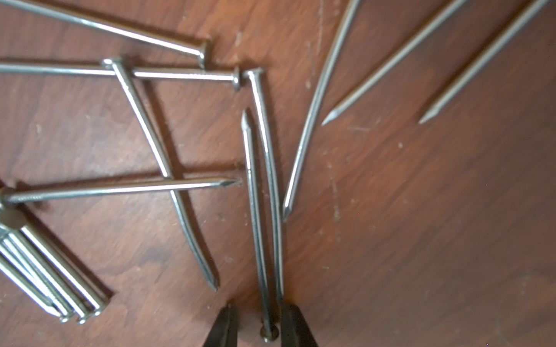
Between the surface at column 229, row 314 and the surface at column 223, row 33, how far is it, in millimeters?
82 millimeters
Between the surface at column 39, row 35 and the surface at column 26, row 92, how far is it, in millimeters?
15 millimeters
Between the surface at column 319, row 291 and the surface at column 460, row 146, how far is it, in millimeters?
61 millimeters
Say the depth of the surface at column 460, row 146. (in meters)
0.079 meters
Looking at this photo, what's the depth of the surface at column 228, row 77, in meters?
0.068 meters
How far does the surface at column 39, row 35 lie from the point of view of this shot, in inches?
2.5 inches
